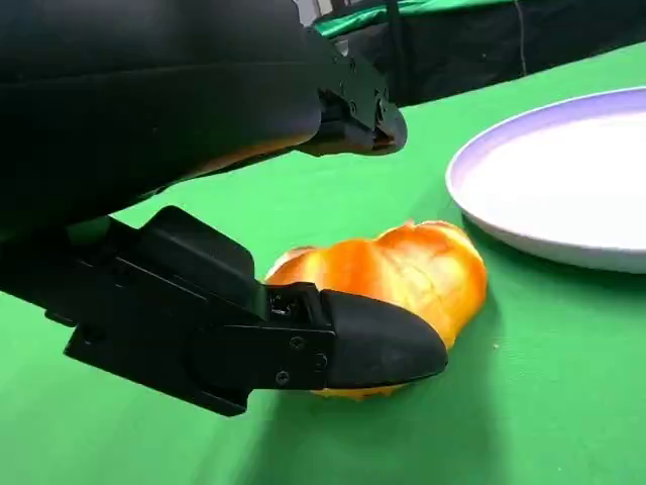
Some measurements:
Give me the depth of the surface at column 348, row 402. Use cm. It's about 15.5 cm away.
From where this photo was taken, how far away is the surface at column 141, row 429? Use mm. I'd estimate 176 mm.
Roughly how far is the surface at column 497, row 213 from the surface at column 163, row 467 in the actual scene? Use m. It comes to 0.208 m.
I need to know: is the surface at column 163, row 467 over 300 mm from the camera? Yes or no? No
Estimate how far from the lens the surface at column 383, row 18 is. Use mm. Looks like 806 mm.
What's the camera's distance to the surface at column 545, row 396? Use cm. 13.3 cm, roughly.
